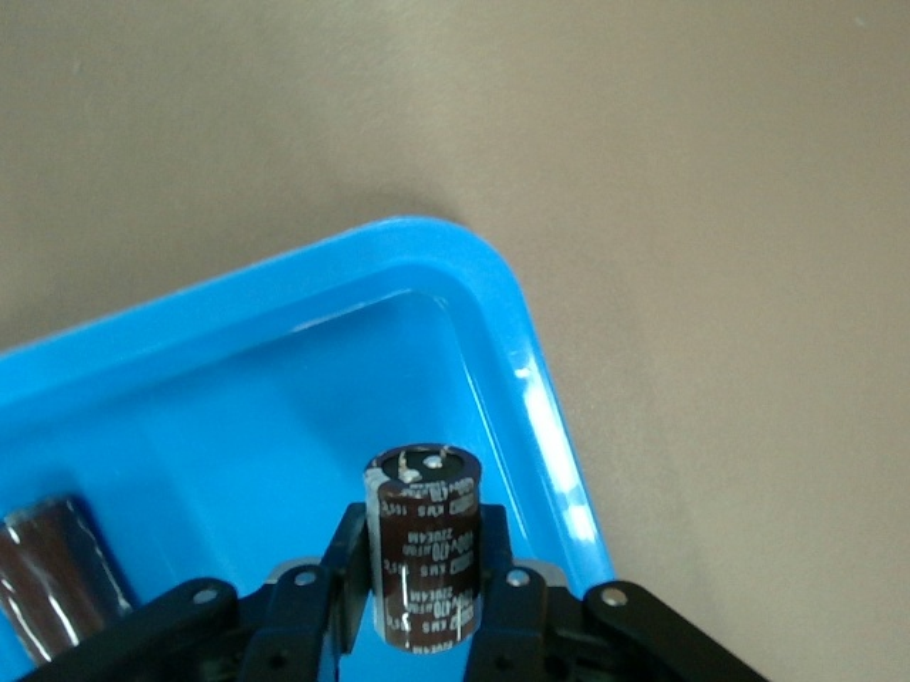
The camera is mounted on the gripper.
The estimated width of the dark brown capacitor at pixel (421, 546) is 1.1in.
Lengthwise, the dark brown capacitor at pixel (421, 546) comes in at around 2.1in.
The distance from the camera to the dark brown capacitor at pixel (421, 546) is 5.2in.
